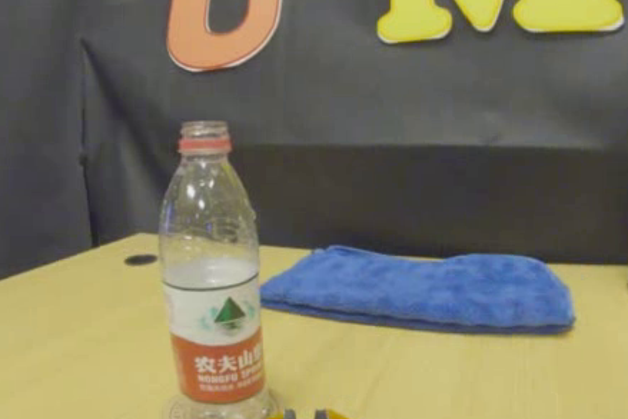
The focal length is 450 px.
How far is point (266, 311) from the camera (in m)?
0.492
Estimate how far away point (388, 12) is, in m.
0.612
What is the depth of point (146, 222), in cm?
91.5
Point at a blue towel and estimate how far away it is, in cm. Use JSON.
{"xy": [481, 291], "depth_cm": 44.3}
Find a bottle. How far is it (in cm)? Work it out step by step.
Pixel: (221, 405)
Edges: (164, 287), (258, 283)
Size in pixels = sqrt((258 - 164)**2 + (287 - 283)**2) = 94 px
True size ~ 5.0 cm
Distance = focal length * true size / size in pixels = 450 * 5.0 / 94 = 23.9 cm
